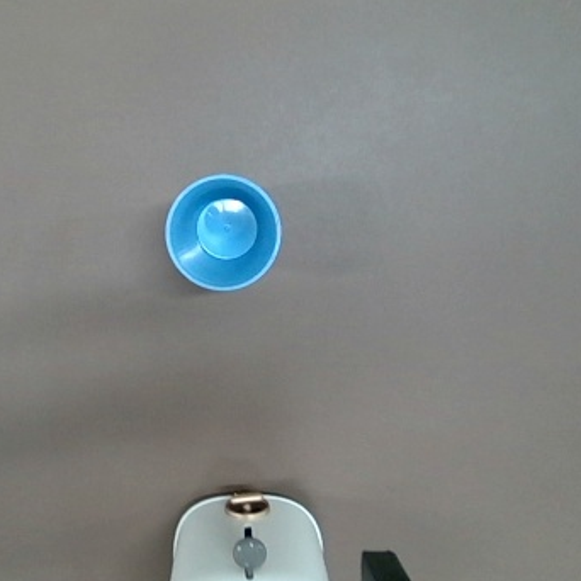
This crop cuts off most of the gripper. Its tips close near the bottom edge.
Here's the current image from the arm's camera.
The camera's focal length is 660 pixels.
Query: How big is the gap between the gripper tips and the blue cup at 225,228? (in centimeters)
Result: About 42.6 cm.
